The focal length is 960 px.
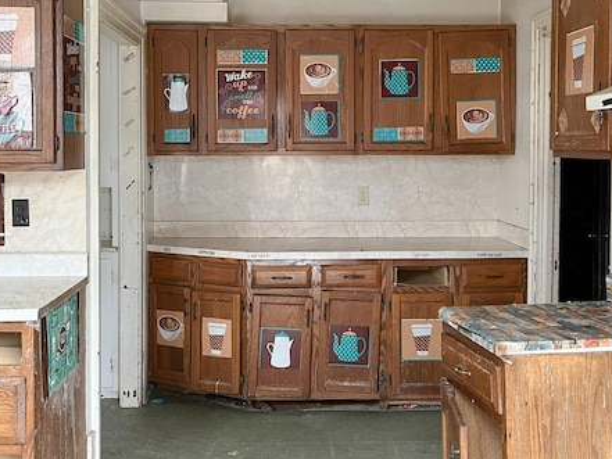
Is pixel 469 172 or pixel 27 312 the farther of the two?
pixel 469 172

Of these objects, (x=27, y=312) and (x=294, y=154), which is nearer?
(x=27, y=312)

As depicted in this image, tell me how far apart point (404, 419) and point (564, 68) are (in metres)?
2.48

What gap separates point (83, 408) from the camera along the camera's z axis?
393 cm

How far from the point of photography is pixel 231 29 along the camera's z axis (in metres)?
5.59

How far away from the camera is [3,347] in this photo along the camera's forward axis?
3.64 m

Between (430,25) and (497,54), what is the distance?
1.37 ft

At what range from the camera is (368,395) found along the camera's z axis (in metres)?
5.37

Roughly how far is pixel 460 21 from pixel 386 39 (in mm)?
631

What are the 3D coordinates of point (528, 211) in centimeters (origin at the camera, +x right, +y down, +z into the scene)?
(121, -10, 531)

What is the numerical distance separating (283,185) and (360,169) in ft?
1.60

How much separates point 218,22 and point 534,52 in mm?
1797

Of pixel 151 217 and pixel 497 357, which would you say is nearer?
pixel 497 357

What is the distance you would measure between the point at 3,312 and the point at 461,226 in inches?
139

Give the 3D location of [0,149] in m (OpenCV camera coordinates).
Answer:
(-1.14, -0.30, 3.57)

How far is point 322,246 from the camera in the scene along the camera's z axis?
18.6 feet

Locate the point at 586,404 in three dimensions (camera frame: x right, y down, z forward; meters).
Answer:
(0.75, 0.47, 2.58)

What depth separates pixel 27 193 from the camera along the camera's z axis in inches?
155

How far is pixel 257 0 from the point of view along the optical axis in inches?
235

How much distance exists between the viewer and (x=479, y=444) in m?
3.16

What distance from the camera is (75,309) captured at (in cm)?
378

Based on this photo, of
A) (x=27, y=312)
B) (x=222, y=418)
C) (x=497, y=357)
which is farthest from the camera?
(x=222, y=418)

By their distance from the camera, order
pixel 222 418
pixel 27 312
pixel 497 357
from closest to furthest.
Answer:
pixel 497 357, pixel 27 312, pixel 222 418
